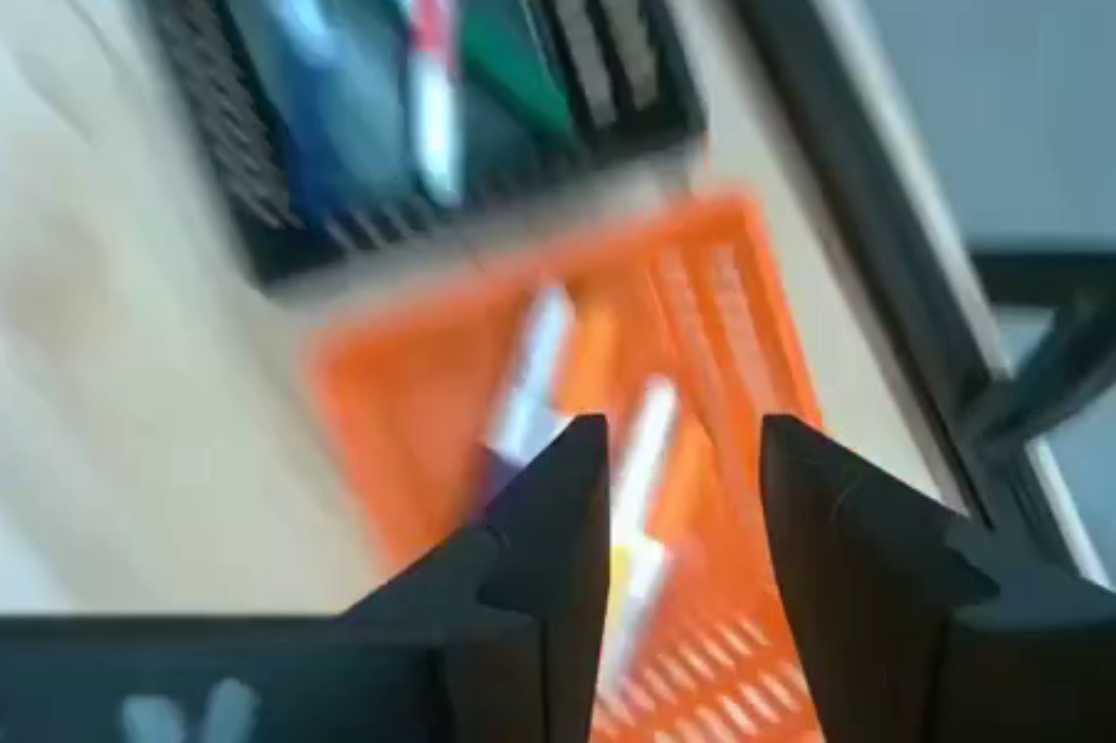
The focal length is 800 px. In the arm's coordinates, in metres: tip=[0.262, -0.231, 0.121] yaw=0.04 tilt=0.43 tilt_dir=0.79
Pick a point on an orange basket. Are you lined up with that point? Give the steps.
Orange basket: pixel (680, 270)
Spot straight below the gripper: (497, 334)
Error right in the image ≈ 0.052 m
Error up in the image ≈ 0.019 m
Image right, in the arm's axes = (cos(yaw), sin(yaw)) = (cos(0.04), sin(0.04)) = (0.999, 0.040)
Image up, in the arm's axes = (-sin(yaw), cos(yaw)) = (-0.040, 0.999)
Move = error right * image right + error up * image up = 0.052 * (0.999, 0.040) + 0.019 * (-0.040, 0.999) = (0.051, 0.021) m
Target = tip + move = (0.262, -0.231) + (0.051, 0.021) = (0.313, -0.210) m
Length of the move = sqrt(0.051^2 + 0.021^2) = 0.055 m
Lined up (within 0.02 m)? 0.055 >= 0.02, so no
